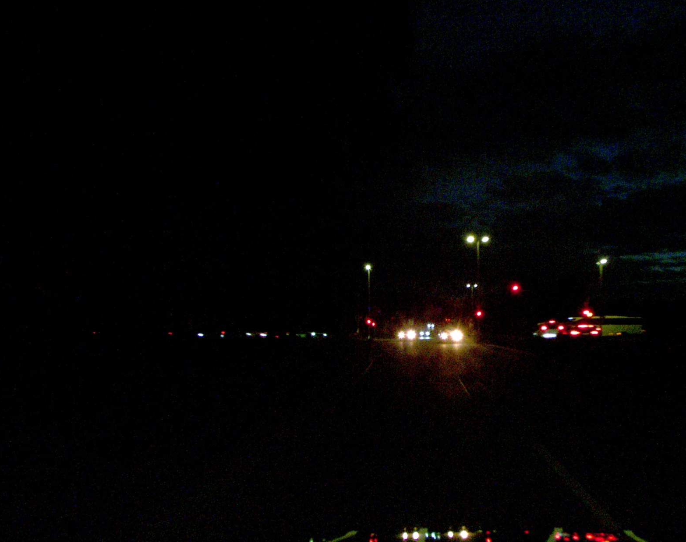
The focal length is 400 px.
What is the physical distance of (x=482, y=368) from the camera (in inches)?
505

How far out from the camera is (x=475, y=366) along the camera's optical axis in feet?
44.8

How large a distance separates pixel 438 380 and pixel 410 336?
33.4m

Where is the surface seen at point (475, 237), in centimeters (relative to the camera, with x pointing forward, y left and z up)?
(4280, -1453, 381)

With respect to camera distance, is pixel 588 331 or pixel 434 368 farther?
pixel 588 331

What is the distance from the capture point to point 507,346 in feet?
70.1

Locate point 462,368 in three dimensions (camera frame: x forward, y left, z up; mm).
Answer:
(13122, -4144, -3347)

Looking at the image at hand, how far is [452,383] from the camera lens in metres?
10.2

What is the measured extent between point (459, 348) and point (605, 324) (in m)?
47.6

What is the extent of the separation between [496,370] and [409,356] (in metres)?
8.48

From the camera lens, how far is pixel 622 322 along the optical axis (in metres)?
55.4

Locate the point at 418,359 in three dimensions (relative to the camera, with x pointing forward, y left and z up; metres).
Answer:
(18.19, -3.53, -4.11)

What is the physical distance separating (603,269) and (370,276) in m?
35.1

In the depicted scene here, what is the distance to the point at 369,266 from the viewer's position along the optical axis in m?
63.1

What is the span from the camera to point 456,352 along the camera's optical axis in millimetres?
20638

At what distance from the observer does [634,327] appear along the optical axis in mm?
54840

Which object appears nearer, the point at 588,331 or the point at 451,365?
the point at 451,365

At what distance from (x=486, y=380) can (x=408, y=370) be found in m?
4.06

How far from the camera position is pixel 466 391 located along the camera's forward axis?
29.2ft

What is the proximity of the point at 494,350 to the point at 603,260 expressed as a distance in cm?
4461
